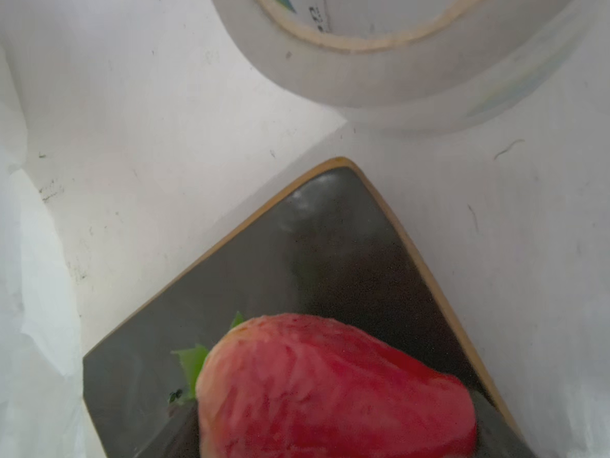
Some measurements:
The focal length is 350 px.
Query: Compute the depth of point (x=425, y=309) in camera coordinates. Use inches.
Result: Approximately 4.0 inches.
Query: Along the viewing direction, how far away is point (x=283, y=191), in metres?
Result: 0.132 metres, roughly.
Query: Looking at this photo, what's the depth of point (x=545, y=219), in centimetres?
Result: About 9.8 centimetres.
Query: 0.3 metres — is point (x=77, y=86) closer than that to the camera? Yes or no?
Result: Yes.
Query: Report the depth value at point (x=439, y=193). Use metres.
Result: Its depth is about 0.111 metres.
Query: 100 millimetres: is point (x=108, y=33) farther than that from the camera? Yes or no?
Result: Yes.
